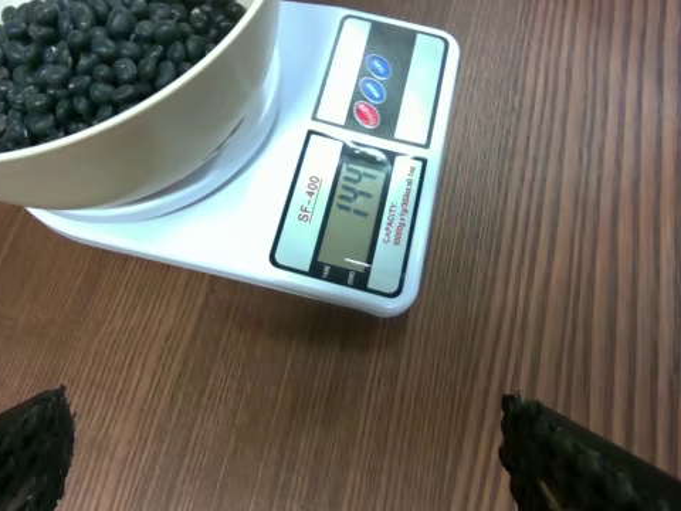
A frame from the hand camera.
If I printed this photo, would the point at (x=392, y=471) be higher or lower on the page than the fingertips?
Lower
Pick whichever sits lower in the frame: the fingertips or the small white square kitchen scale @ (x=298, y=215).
The fingertips
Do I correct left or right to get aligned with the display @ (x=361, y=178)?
right
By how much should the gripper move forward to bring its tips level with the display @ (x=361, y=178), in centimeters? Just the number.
12.9
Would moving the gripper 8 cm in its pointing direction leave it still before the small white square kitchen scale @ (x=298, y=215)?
Yes
